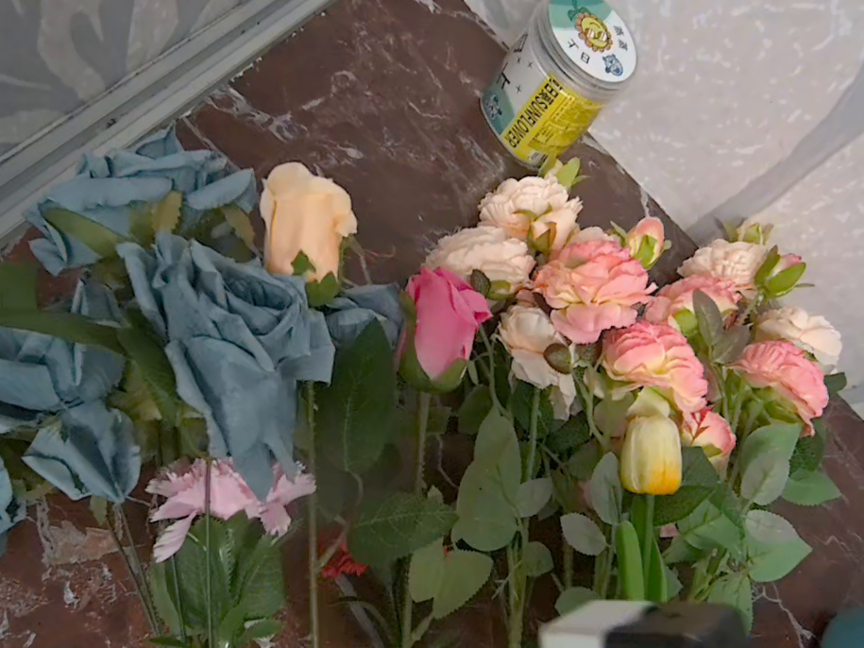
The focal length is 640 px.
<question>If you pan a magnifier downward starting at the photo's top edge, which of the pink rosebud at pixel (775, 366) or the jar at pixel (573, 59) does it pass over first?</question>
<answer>The jar.</answer>
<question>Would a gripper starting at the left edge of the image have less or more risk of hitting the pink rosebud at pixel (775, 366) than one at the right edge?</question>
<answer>Less.</answer>
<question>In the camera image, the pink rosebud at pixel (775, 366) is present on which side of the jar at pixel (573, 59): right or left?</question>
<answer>Right.</answer>
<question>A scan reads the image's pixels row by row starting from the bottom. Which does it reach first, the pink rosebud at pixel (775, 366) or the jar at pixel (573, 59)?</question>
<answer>The pink rosebud.</answer>
